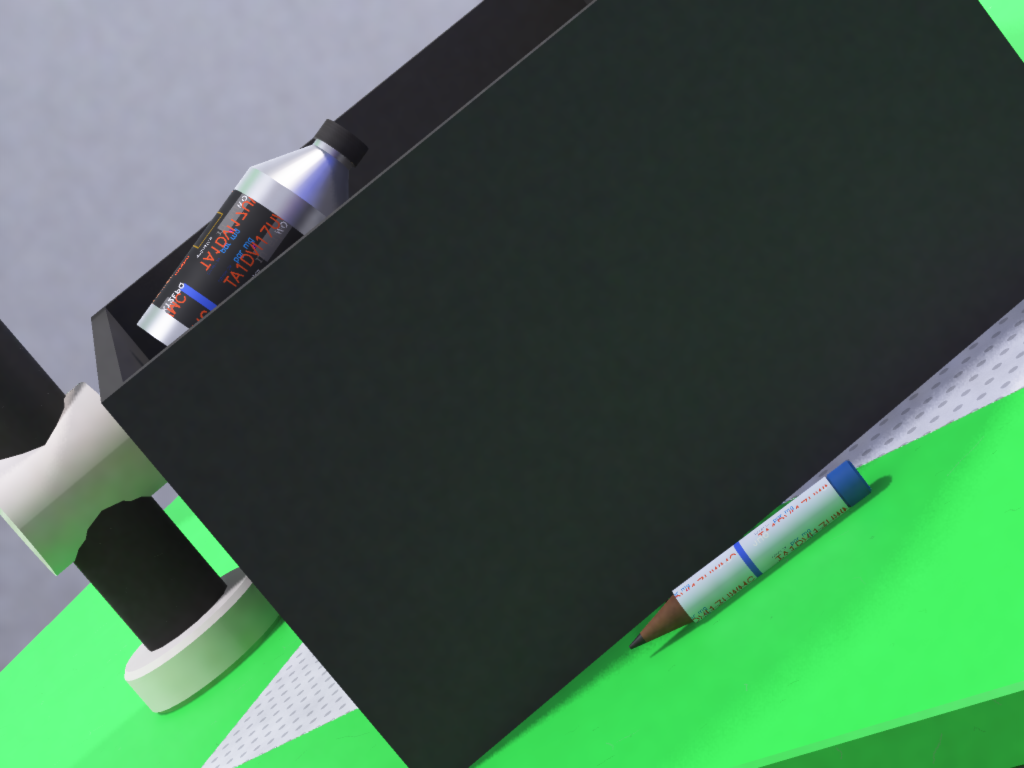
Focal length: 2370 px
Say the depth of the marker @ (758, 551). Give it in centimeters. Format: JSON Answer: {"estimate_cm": 96.4}
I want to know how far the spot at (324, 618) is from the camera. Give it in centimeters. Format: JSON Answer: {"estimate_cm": 99.9}
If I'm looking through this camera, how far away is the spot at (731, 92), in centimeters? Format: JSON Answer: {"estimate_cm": 101.1}
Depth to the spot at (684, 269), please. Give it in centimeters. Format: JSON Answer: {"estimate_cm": 101.4}
